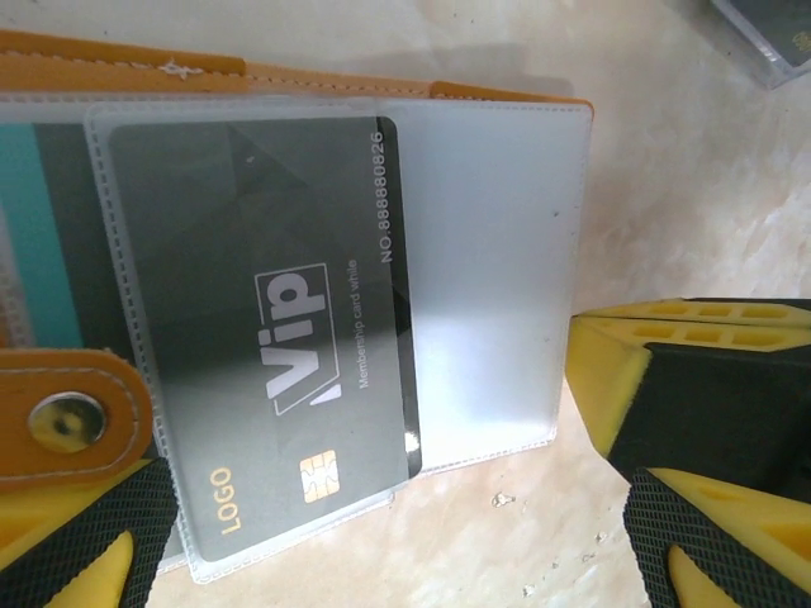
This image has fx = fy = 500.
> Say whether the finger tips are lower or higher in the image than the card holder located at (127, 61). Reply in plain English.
The finger tips are lower in the image.
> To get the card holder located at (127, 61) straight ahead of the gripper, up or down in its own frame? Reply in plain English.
For pointing at the card holder located at (127, 61), the required vertical shift in the tool frame is up.
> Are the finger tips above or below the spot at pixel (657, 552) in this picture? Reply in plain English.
The finger tips appear above the spot at pixel (657, 552) in the picture.
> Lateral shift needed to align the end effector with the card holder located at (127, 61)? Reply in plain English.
The left/right displacement of the card holder located at (127, 61) relative to the tool tip is 0.048 meters to the left.
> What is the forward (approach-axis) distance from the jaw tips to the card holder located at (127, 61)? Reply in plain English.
The forward offset of the card holder located at (127, 61) from the gripper's fingertips along the gripper's pointing direction is 0.026 meters.
